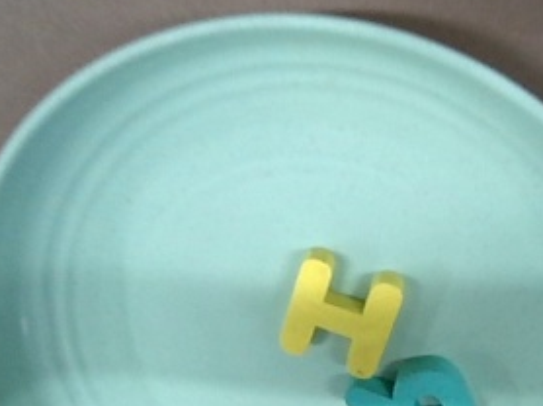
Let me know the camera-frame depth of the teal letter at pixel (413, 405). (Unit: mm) 213
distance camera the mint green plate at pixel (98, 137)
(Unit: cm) 21
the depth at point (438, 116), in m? 0.19
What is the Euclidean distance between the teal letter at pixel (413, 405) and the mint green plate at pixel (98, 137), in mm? 115
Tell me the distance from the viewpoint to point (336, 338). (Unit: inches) 9
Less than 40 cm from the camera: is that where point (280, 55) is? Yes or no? yes
